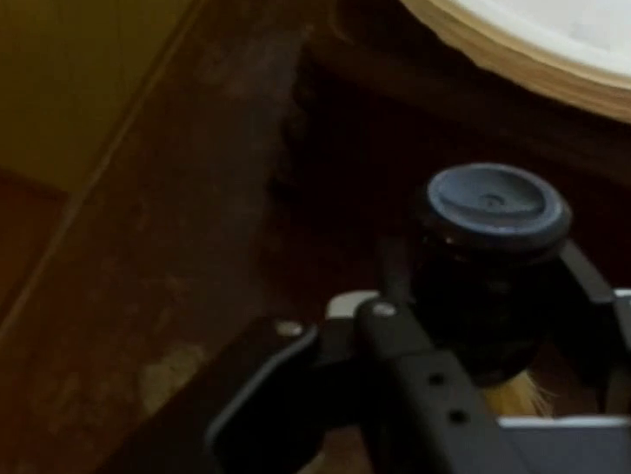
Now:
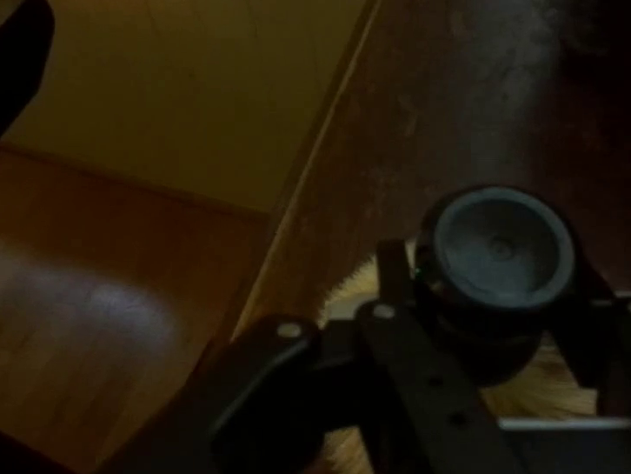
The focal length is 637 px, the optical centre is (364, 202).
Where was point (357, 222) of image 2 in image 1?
[85, 301]
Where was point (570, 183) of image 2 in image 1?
[255, 282]
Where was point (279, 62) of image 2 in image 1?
[84, 52]
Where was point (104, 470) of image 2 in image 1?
on the gripper
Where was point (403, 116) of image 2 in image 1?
[140, 212]
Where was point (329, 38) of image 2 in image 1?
[137, 42]
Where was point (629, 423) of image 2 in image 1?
on the gripper
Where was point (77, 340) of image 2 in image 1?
out of view
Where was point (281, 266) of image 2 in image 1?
[15, 334]
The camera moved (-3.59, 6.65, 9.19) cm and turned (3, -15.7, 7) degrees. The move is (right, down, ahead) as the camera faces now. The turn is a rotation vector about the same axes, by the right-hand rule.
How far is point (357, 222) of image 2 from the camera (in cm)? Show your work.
In image 1: (85, 301)
Lens distortion: small
With the camera's turn undone = (85, 301) rotated by (-3, 15.7, -7) degrees = (288, 348)
Parallax in y = 348 - 222 = 126 px
Pixels from centre = 348 - 202 = 146 px
Depth = (focal length × move down - pixels from centre × move ahead) / parallax = (637 × 6.65 - 146 × 9.19) / 126 = (4236.05 - 1341.74) / 126 = 2894.31 / 126 = 23.0 cm
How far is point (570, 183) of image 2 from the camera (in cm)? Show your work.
In image 1: (255, 282)
Lens distortion: small
With the camera's turn undone = (255, 282) rotated by (-3, 15.7, -7) degrees = (443, 318)
Parallax in y = 318 - 183 = 135 px
Pixels from centre = 318 - 202 = 116 px
Depth = (focal length × move down - pixels from centre × move ahead) / parallax = (637 × 6.65 - 116 × 9.19) / 135 = (4236.05 - 1066.04) / 135 = 3170.01 / 135 = 23.5 cm
